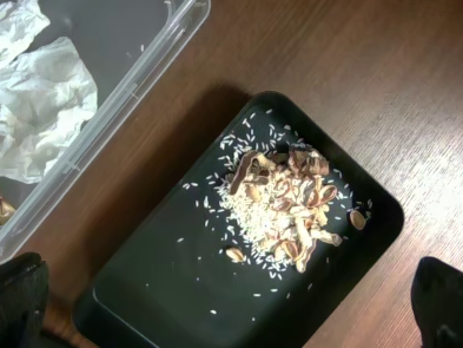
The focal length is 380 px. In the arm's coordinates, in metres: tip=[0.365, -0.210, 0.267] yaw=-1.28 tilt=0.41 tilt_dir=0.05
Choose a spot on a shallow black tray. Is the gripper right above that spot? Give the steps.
Shallow black tray: pixel (169, 278)
Where the gripper would land: (199, 162)
Gap right in the picture ≈ -0.028 m
Gap up in the picture ≈ -0.114 m
Picture right, in the arm's axes = (cos(yaw), sin(yaw)) = (cos(-1.28), sin(-1.28)) = (0.287, -0.958)
Picture up, in the arm's axes = (-sin(yaw), cos(yaw)) = (0.958, 0.287)
Move = gap right × picture right + gap up × picture up = -0.028 × (0.287, -0.958) + (-0.114) × (0.958, 0.287) = (-0.117, -0.006) m
Target = tip + move = (0.365, -0.210) + (-0.117, -0.006) = (0.248, -0.216) m
Length of the move = √((-0.117)² + (-0.006)²) = 0.117 m
Lined up (within 0.02 m)? 0.117 ≥ 0.02, so no
